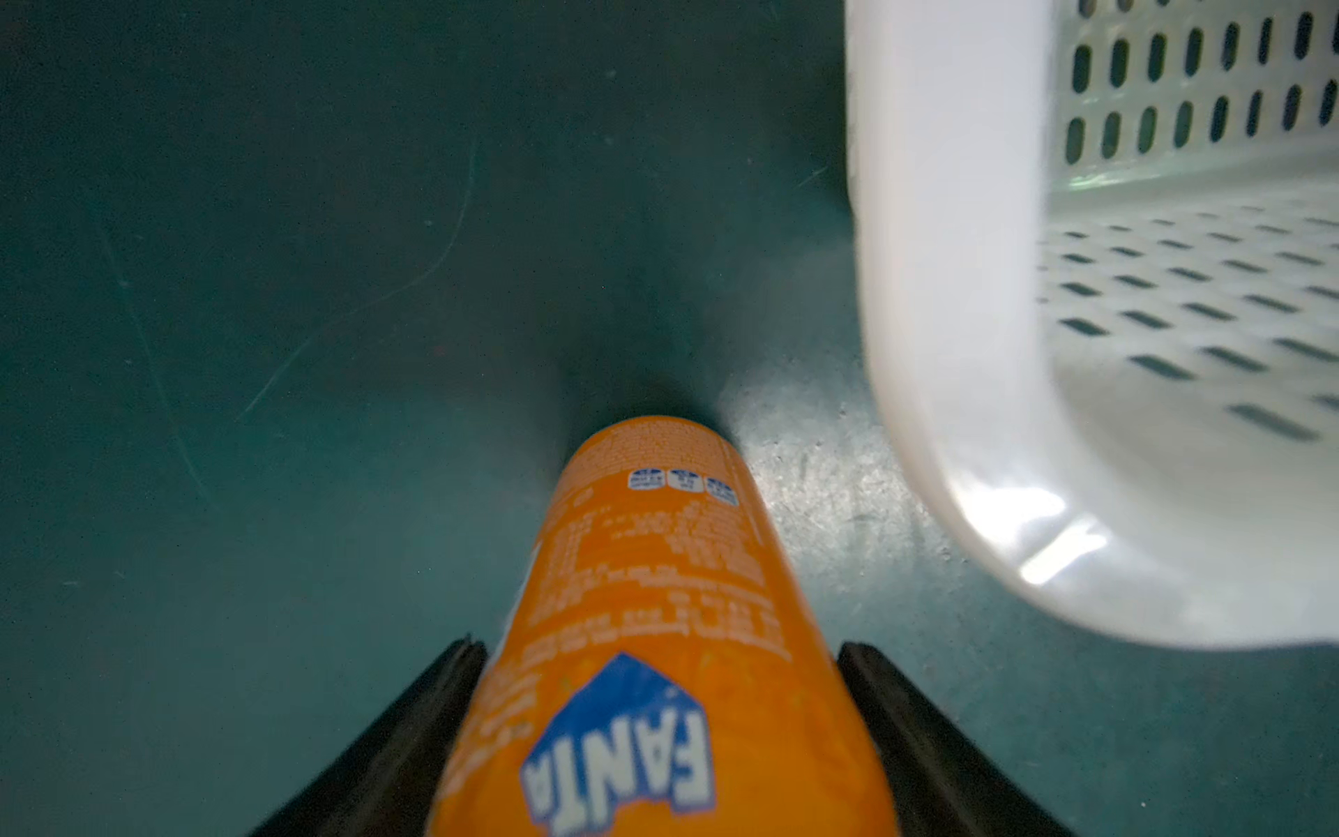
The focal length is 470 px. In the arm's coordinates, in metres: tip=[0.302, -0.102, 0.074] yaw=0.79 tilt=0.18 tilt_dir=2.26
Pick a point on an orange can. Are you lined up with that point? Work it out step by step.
Orange can: at (662, 710)
Going straight down, the gripper lands at: (659, 507)
Offset right in the image ≈ -0.001 m
Offset up in the image ≈ 0.028 m (measured parallel to the ground, though from here the point appears below the landing spot)
Image right, in the arm's axes = (cos(yaw), sin(yaw)) = (cos(0.79), sin(0.79)) = (0.704, 0.710)
Image up, in the arm's axes = (-sin(yaw), cos(yaw)) = (-0.710, 0.704)
Move = offset right × image right + offset up × image up = -0.001 × (0.704, 0.710) + 0.028 × (-0.710, 0.704) = (-0.021, 0.019) m
New position = tip + move = (0.302, -0.102) + (-0.021, 0.019) = (0.281, -0.083) m
Distance to move = √((-0.021)² + 0.019²) = 0.028 m
Lined up (within 0.02 m)? 0.028 ≥ 0.02, so no
